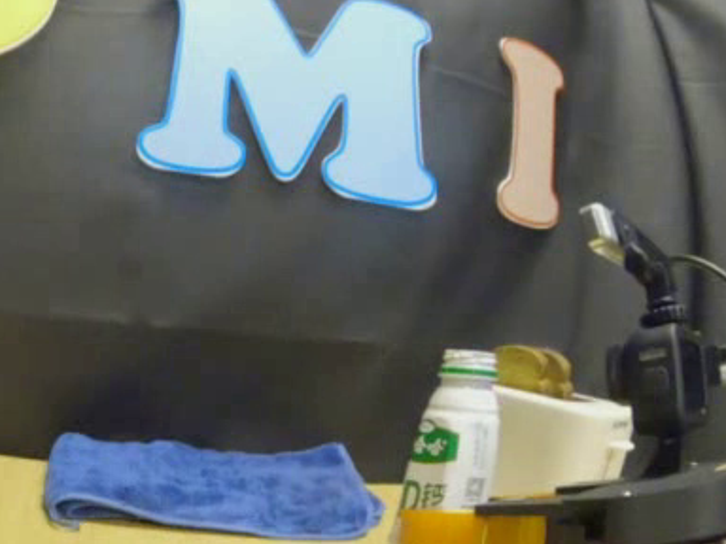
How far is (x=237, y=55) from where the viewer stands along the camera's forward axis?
0.687 metres

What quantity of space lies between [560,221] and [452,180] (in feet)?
0.711

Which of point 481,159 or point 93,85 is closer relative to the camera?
point 93,85

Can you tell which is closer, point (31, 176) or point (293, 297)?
point (31, 176)

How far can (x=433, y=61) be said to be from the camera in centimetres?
82.2

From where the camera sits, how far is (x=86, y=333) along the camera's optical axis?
580mm

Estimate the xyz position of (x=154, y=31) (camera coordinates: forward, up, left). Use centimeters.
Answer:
(64.4, 33.5, 22.2)

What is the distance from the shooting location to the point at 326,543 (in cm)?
53.2

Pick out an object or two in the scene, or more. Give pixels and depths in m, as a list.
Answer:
- bottle (439, 497): 0.348 m

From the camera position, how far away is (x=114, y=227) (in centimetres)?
59.6

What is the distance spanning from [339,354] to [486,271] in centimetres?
25.0

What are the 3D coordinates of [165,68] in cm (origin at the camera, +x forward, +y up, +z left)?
(64.2, 27.4, 21.1)

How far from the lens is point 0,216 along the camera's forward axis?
536 mm

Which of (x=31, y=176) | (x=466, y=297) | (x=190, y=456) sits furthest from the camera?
(x=466, y=297)

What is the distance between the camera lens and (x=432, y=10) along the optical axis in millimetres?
846

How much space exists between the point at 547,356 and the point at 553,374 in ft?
0.081

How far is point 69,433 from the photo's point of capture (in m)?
0.583

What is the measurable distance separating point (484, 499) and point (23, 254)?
510 millimetres
